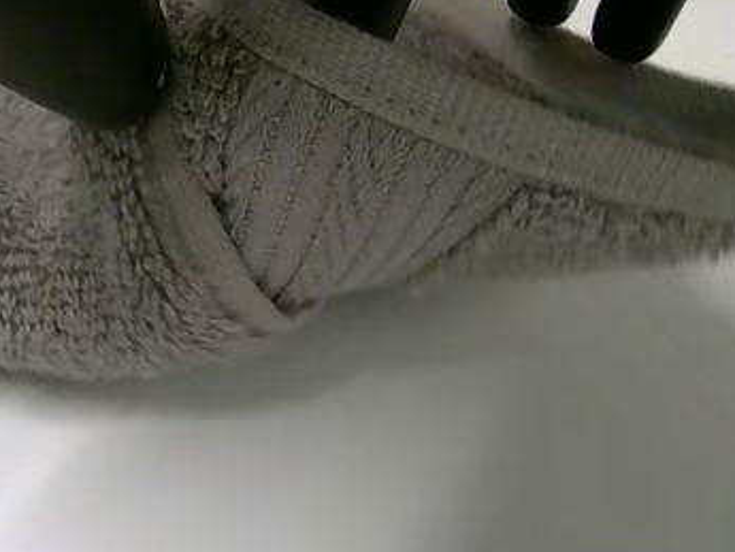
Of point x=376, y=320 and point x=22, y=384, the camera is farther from point x=376, y=320.
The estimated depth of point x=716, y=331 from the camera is 17.1 centimeters.
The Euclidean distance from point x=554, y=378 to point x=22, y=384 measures 9.6 centimeters.
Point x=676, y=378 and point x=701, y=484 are 2.4 centimeters apart.
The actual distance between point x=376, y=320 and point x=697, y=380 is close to 6.0 centimeters.
